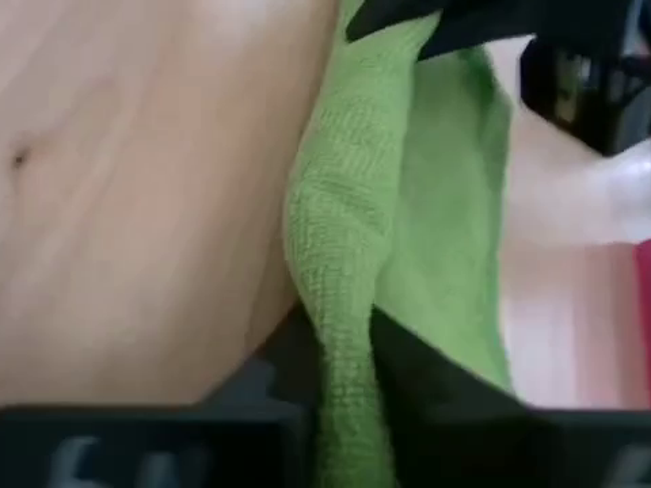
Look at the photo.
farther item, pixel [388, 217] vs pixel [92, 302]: Pixel [388, 217]
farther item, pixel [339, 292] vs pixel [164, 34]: Pixel [164, 34]
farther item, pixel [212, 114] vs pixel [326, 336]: Pixel [212, 114]
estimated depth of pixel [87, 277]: 9.2 centimeters
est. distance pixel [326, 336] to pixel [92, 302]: 5.2 centimeters
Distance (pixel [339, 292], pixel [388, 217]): 3.3 centimeters
